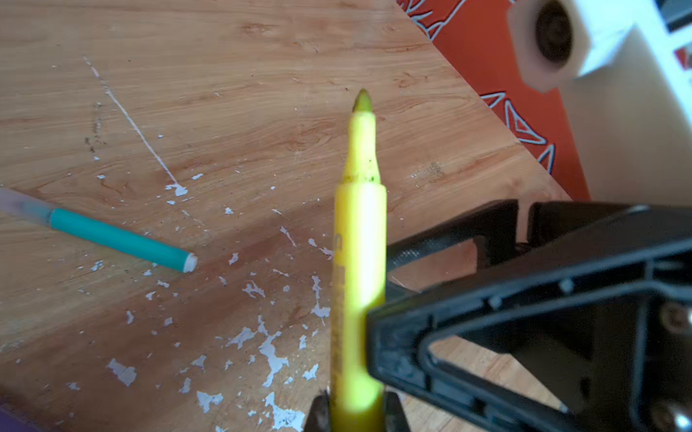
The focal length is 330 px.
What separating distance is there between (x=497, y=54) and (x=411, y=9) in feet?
0.76

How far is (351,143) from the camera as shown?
9.3 centimetres

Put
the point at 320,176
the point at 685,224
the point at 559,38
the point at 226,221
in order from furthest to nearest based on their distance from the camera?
the point at 320,176
the point at 226,221
the point at 559,38
the point at 685,224

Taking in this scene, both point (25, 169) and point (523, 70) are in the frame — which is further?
point (25, 169)

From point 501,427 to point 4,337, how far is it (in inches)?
10.68

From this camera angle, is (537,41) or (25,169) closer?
(537,41)

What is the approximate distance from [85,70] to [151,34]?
0.09m

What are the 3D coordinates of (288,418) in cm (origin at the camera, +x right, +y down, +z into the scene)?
(-4.0, 13.4, 22.7)

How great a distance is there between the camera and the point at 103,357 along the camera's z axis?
20.9cm

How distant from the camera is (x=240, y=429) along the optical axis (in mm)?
215

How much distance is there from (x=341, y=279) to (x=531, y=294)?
0.153ft

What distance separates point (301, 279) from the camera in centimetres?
28.7

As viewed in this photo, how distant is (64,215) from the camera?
231 mm

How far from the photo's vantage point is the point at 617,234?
0.08 metres

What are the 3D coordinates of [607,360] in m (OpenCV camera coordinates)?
(0.066, 0.034, 0.080)

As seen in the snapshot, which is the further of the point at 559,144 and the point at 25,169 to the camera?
the point at 559,144

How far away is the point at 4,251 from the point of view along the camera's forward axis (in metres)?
0.22

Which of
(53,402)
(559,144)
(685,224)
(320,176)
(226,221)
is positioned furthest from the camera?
(559,144)

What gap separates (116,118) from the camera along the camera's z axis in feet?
0.99

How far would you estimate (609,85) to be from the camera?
101 mm

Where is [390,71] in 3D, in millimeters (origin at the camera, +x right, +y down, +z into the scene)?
(73, -216, 531)

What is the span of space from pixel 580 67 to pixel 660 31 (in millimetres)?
19

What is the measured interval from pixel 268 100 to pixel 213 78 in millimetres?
62
